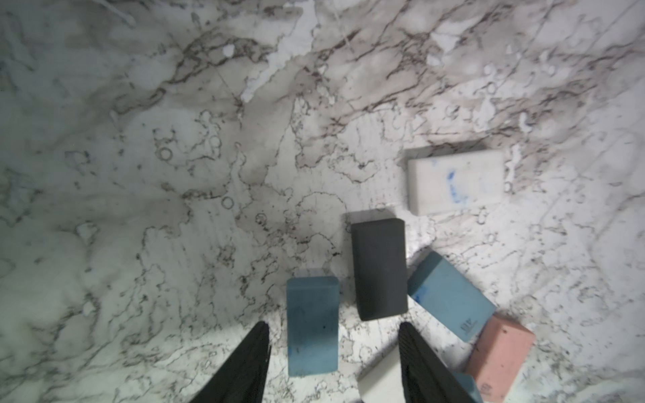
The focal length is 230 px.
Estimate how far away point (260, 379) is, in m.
0.084
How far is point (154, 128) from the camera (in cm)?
8.9
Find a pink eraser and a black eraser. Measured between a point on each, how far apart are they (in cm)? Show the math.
Pink eraser: pixel (505, 342), depth ≈ 12.3 cm
Black eraser: pixel (388, 258), depth ≈ 10.3 cm
Gap in the image plane ≈ 8.3 cm
Depth gap = 12.3 - 10.3 = 2.0 cm
Straight-line distance = sqrt(gap in the image plane^2 + depth gap^2) = sqrt(8.3^2 + 2.0^2) = 8.5 cm
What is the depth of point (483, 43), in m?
0.100
